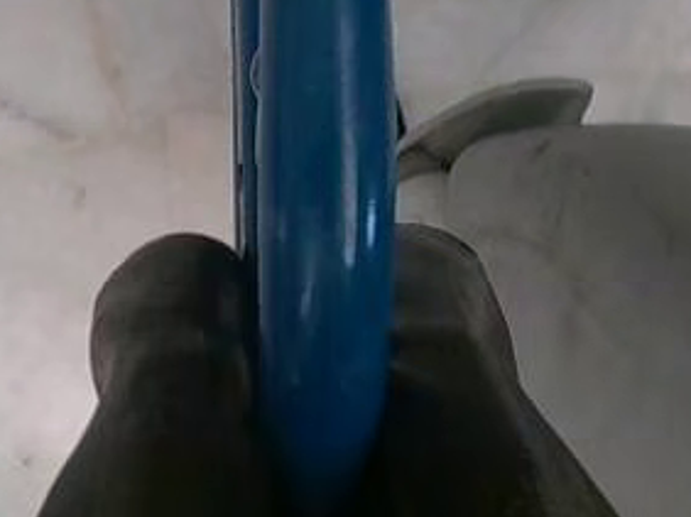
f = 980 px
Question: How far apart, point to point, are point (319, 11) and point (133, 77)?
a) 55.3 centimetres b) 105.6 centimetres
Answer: a

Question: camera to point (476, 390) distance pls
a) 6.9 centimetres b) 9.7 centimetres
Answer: a

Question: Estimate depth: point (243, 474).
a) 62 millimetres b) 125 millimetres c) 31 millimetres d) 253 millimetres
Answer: a

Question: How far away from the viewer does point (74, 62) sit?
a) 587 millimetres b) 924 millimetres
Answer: a

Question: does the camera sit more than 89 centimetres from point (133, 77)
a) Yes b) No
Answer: b

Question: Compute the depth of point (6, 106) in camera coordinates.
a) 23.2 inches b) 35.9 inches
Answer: a

